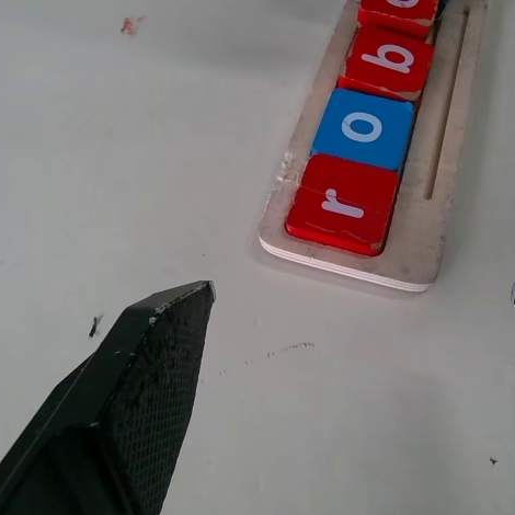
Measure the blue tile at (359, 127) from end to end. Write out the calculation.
Actual size ≈ 3.1 cm
Edge pixels: (321, 120), (408, 137)
Size in pixels = √((408 - 321)² + (137 - 120)²) = 89 px
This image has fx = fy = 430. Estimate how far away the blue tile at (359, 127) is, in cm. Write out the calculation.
Distance from the camera = focal length × actual size / size in pixels = 430 × 3.1 / 89 = 15.0 cm
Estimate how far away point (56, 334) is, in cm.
13.3
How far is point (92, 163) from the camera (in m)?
0.157
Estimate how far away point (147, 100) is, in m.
0.169
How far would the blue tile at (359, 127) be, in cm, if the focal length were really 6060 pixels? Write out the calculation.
Distance from the camera = focal length × actual size / size in pixels = 6060 × 3.1 / 89 = 211.1 cm
